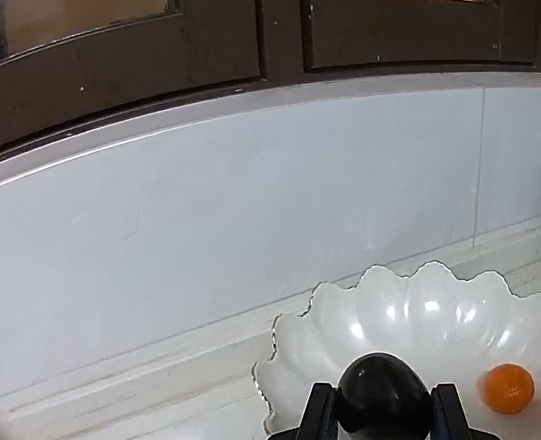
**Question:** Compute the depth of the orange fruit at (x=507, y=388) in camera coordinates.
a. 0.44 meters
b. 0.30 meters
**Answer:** b

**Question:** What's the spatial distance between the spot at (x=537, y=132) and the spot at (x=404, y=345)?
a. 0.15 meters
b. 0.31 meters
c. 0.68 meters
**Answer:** b

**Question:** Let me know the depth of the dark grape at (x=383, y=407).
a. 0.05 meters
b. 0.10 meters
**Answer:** b

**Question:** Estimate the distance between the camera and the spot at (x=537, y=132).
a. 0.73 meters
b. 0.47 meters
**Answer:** b

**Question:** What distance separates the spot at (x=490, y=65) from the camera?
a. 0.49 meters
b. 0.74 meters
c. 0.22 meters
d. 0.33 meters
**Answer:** a

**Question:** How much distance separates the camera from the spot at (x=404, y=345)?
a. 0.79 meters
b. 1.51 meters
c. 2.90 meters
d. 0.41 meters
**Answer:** d

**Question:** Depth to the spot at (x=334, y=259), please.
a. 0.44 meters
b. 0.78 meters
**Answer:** a

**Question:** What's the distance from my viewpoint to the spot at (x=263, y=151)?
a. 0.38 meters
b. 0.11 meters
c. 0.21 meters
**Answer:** a

